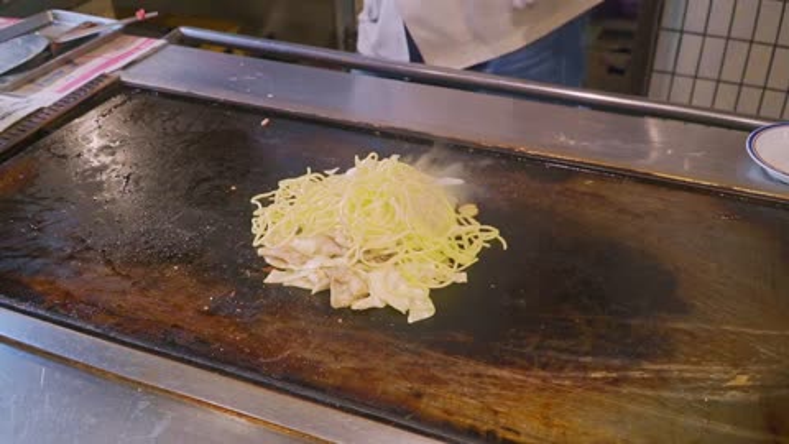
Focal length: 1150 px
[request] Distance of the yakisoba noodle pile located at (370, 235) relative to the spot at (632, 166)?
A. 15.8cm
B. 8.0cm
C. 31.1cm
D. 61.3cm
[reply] C
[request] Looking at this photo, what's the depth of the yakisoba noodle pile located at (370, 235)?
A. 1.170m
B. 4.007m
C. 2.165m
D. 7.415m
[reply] A
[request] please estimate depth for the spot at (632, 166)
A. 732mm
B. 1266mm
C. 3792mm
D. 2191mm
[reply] B
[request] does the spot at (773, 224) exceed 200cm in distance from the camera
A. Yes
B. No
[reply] B
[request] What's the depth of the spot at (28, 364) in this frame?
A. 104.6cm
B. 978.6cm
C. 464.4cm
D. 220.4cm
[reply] A
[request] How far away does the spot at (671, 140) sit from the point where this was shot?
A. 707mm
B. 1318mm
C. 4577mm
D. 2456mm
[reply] B
